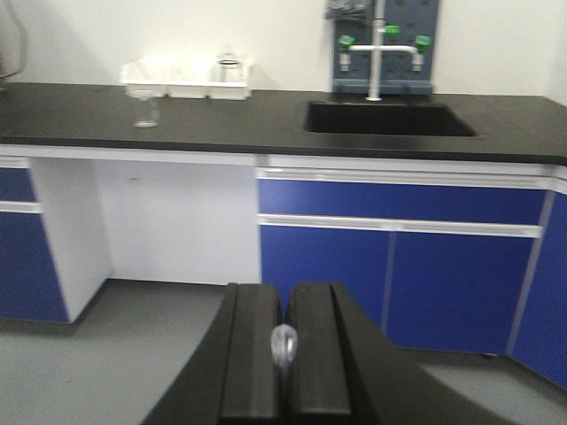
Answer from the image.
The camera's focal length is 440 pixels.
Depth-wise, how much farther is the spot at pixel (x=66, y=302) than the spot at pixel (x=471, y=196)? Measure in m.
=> About 0.30 metres
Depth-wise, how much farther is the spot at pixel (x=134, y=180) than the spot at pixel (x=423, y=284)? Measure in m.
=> About 0.34 metres
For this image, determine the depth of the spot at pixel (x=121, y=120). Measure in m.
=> About 1.36 metres
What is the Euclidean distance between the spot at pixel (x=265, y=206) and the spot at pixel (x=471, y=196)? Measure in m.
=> About 0.56 metres
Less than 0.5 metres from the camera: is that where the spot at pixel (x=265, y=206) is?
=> Nope
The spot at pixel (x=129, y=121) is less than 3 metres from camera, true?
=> Yep
